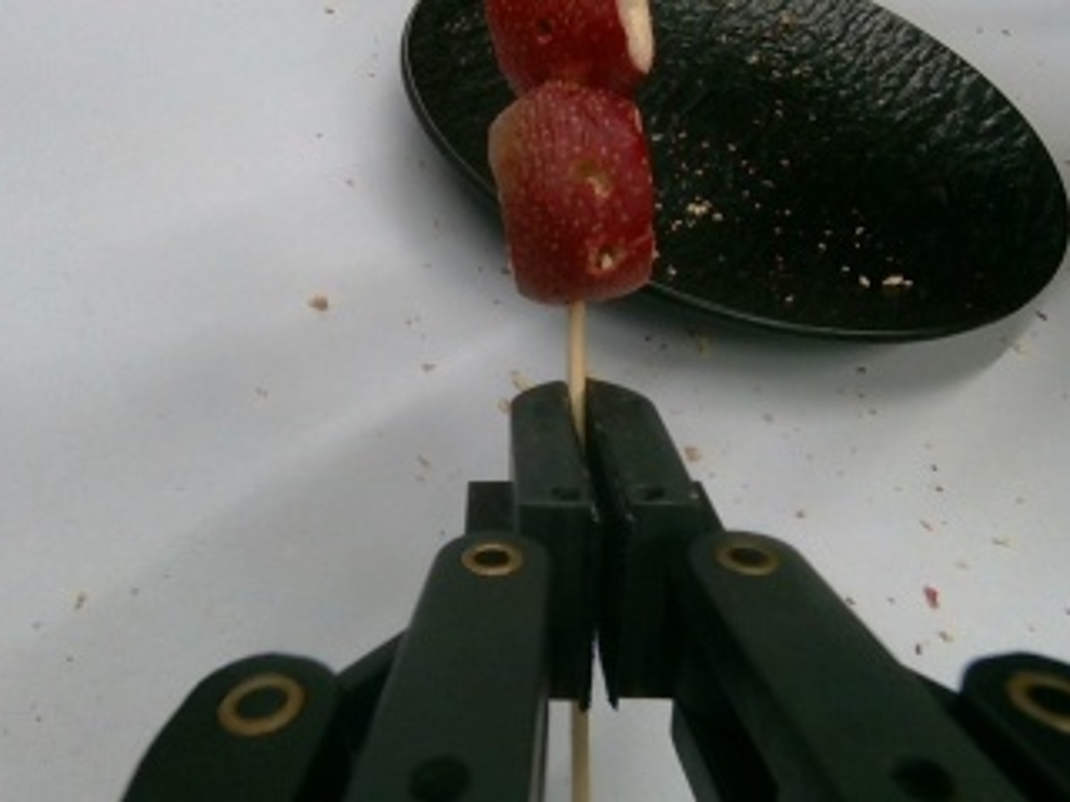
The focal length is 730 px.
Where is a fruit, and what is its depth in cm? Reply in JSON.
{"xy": [570, 158], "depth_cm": 8.8}
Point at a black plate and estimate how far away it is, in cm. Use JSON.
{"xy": [864, 208], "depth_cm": 22.1}
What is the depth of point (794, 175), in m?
0.228
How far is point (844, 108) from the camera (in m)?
0.254
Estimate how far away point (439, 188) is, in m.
0.211
